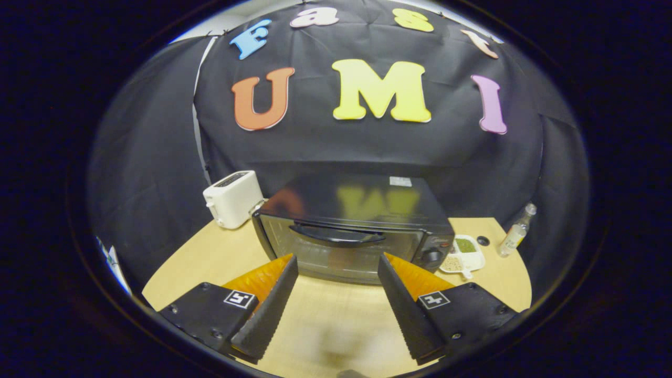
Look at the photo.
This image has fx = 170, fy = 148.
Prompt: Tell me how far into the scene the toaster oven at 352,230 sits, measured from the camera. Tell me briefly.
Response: Looks like 23.3 cm.

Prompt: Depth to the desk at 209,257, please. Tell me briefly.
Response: Estimated at 35.7 cm.

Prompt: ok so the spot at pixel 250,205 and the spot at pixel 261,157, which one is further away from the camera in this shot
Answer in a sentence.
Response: It's the spot at pixel 261,157.

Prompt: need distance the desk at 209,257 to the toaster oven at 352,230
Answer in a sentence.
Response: I get 46.7 cm.

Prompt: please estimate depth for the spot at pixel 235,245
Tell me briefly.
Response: Roughly 42.3 cm.

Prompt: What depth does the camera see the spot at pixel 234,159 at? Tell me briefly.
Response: Roughly 66.8 cm from the viewpoint.

